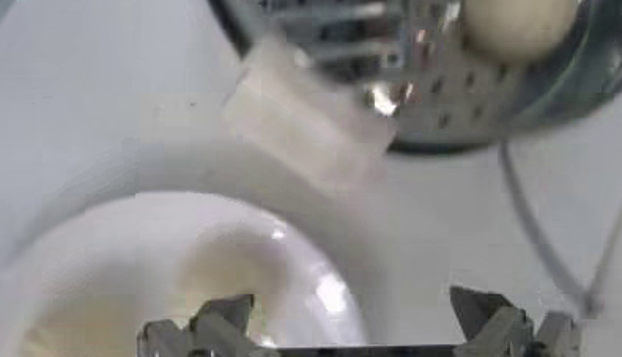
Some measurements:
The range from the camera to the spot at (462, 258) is 19 in.
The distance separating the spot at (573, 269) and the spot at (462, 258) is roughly 5 in.
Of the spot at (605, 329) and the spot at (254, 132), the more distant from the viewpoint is the spot at (605, 329).
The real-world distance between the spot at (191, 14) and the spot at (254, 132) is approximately 9 in.
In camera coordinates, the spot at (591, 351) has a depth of 20 in.
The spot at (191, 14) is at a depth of 18 in.
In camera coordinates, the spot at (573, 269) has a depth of 20 in.
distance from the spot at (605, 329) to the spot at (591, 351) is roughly 1 in
